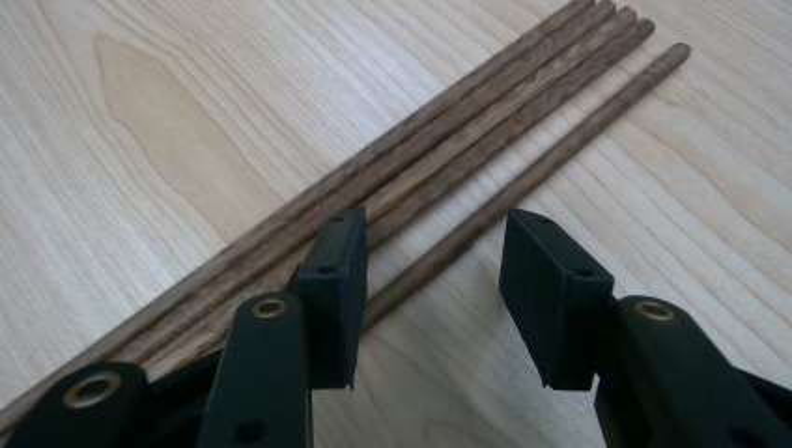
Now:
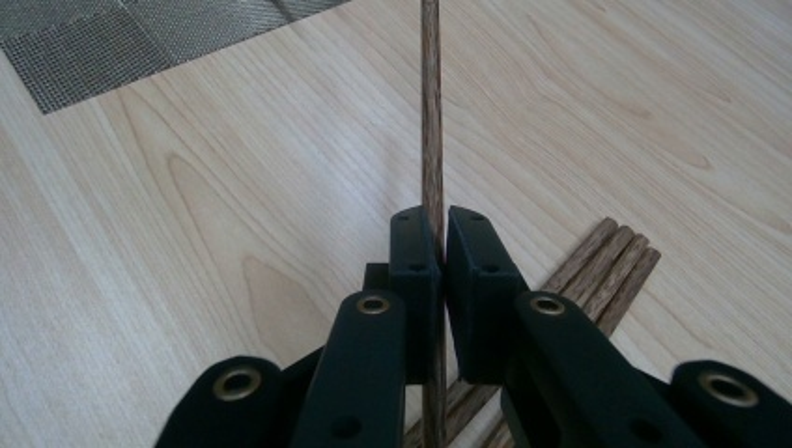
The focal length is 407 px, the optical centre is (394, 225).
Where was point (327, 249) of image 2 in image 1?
[195, 25]
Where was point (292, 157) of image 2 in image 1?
out of view
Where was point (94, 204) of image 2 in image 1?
out of view
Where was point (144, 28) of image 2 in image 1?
out of view
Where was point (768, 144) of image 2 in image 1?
out of view
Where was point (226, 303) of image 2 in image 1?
[74, 82]
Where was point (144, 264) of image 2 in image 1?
out of view
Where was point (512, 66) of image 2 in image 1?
out of view
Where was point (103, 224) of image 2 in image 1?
out of view
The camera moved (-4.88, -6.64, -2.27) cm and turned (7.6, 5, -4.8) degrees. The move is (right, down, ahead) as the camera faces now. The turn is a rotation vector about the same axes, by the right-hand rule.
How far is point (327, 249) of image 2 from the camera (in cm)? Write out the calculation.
Same point in image 1: (195, 25)
Lens distortion: small
Without the rotation = (195, 25) rotated by (-7.6, -5, 4.8) degrees = (177, 64)
Disparity in y = 64 - 249 = -185 px
Pixels from centre = 64 - 225 = -161 px
Depth = (focal length * move down - pixels from centre * move ahead) / disparity = (407 * (-6.64) - (-161) * (-2.27)) / (-185) = (-2702.48 - 365.47) / (-185) = -3067.95 / (-185) = 16.6 cm
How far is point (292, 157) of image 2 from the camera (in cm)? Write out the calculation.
Same point in image 1: out of view, so can't triangulate
Depth ≈ 18.1 cm
